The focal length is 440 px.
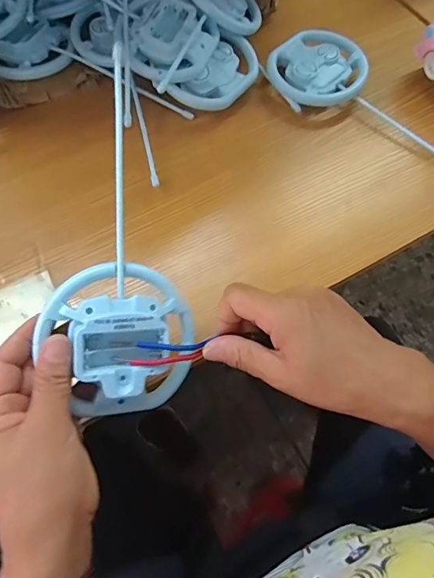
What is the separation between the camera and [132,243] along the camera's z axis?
0.40m

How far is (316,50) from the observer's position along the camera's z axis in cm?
44.5

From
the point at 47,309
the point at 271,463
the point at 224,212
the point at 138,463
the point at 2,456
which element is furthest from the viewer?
the point at 271,463

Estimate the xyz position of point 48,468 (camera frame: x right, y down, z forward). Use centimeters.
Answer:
(-9.2, 9.6, 25.5)

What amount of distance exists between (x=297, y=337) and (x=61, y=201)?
27.8cm

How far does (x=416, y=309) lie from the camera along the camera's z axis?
1.14 m

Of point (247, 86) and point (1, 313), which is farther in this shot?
point (247, 86)

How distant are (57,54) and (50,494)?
43.0 centimetres

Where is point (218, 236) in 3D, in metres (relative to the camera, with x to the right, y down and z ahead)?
(0.002, -0.051, 0.404)

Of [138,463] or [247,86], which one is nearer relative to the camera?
[247,86]

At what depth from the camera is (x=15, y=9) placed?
43.2cm

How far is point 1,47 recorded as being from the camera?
446 mm

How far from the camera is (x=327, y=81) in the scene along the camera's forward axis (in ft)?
1.44

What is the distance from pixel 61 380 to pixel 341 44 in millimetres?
427

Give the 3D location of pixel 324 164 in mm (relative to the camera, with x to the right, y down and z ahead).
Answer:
(108, -127, 433)

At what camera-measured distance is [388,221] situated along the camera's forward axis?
1.327 feet

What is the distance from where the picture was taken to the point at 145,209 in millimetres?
409

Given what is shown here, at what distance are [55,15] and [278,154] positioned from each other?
292 millimetres

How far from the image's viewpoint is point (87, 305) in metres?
0.29

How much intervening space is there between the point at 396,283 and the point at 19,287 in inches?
39.86

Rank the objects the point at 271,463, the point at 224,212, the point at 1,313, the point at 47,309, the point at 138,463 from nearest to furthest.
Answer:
1. the point at 47,309
2. the point at 1,313
3. the point at 224,212
4. the point at 138,463
5. the point at 271,463

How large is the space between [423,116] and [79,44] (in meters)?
0.38
